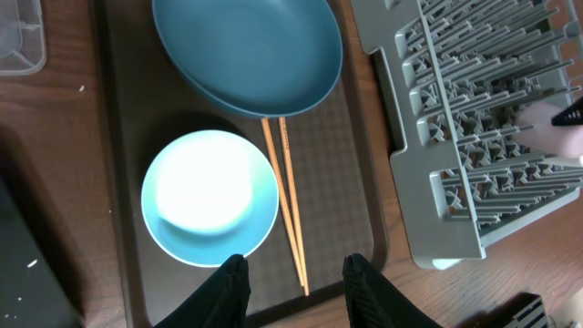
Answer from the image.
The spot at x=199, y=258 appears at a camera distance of 257 millimetres.
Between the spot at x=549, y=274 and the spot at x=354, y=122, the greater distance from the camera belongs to the spot at x=549, y=274.
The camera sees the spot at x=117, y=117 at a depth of 275 millimetres.
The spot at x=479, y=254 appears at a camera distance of 338 millimetres.
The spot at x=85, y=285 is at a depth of 248 millimetres.
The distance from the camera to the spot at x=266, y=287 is 317 millimetres.
